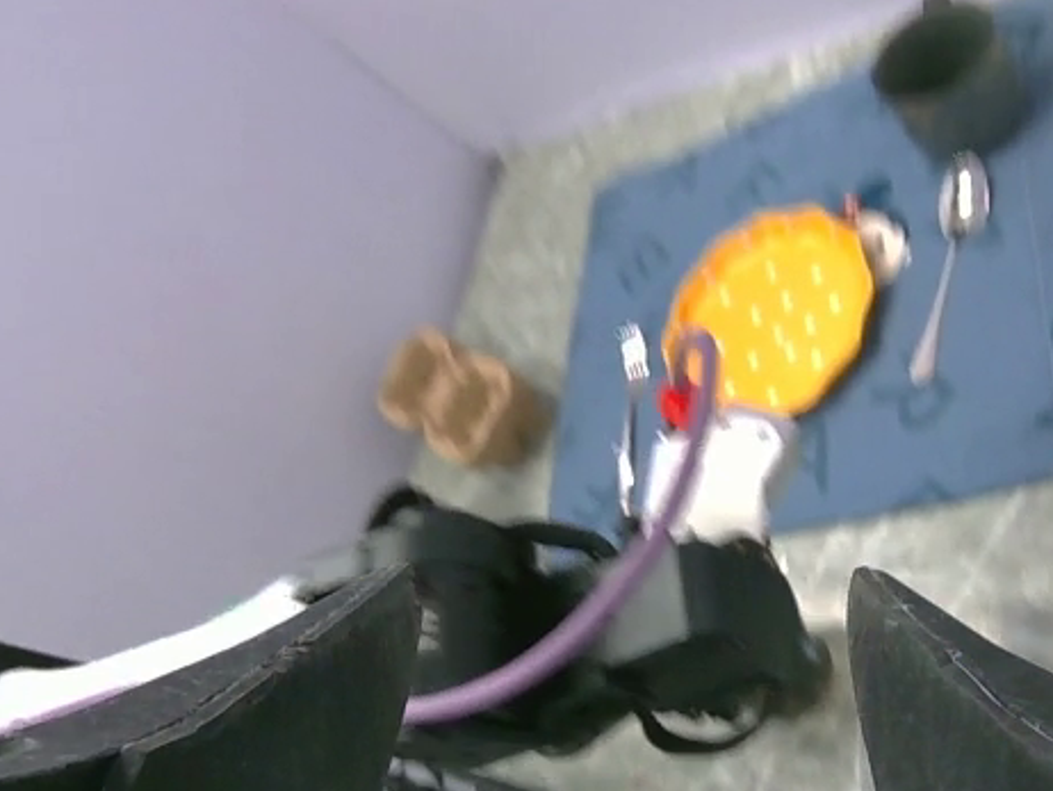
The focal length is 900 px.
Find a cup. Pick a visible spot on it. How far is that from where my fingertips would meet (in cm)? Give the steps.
Where the fingertips would meet: pixel (627, 592), depth ≈ 14.9 cm
Cup: pixel (919, 62), depth ≈ 67.8 cm
Ahead = object depth − fingertip depth = 67.8 − 14.9 = 52.9 cm
Right of the fingertips ≈ 20.3 cm
Down from the fingertips ≈ -33.7 cm
Straight-line distance = √(ahead² + right² + down²) = √(52.9² + 20.3² + (-33.7)²) = 65.9 cm
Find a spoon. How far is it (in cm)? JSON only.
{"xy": [965, 201], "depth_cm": 65.6}
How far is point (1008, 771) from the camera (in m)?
0.081
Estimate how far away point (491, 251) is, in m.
1.063
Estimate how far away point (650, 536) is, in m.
0.315
